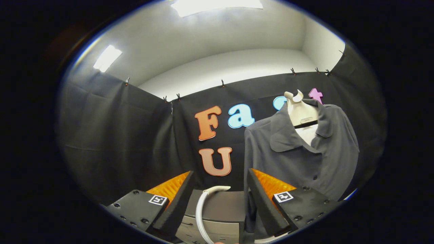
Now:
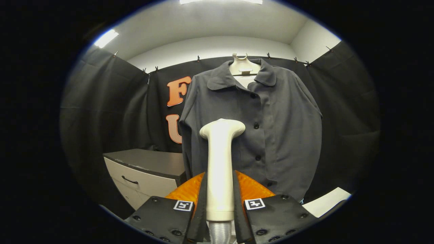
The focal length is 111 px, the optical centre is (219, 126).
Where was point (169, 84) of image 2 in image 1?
[196, 116]
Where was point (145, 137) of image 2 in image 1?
[178, 170]
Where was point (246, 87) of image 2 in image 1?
[310, 145]
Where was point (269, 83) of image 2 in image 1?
[328, 134]
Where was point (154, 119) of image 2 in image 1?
[185, 152]
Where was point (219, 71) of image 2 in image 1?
[280, 125]
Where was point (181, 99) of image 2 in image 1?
[213, 133]
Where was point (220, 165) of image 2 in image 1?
out of view
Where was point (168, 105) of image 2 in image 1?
[200, 139]
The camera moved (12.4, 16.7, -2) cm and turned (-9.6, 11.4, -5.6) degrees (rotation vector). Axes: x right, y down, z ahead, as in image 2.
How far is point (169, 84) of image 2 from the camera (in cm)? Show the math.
In image 1: (196, 116)
Lens distortion: too large to triangulate
Depth ≈ 102.7 cm
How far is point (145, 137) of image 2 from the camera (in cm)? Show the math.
In image 1: (178, 170)
Lens distortion: too large to triangulate
Depth ≈ 98.1 cm
